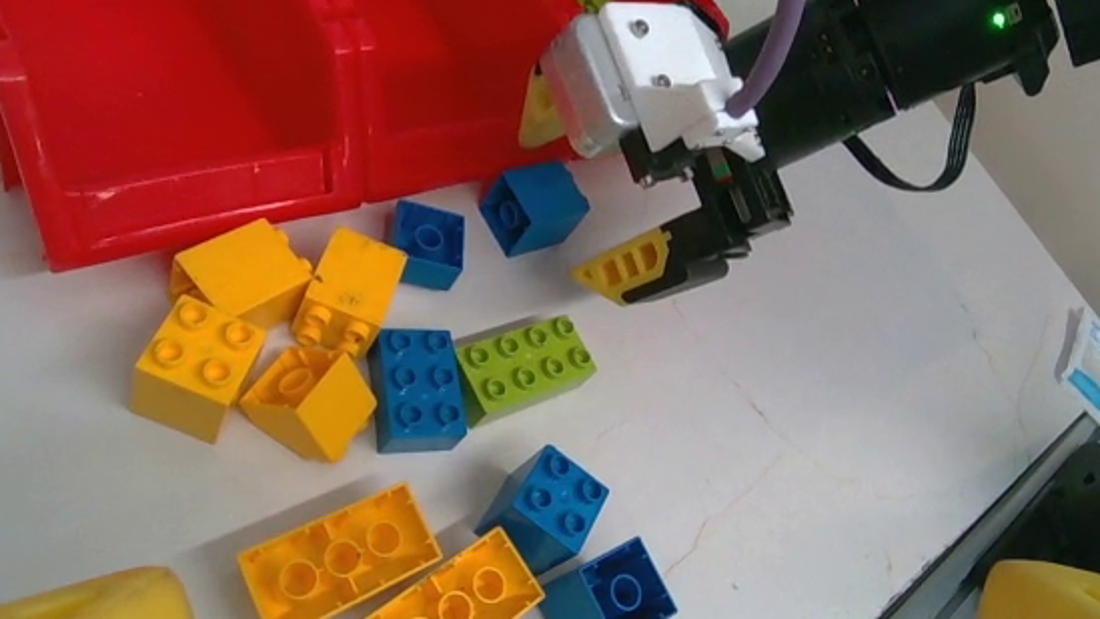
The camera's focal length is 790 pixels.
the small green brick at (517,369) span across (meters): 0.032
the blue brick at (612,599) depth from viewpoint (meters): 0.288
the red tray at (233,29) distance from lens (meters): 0.357
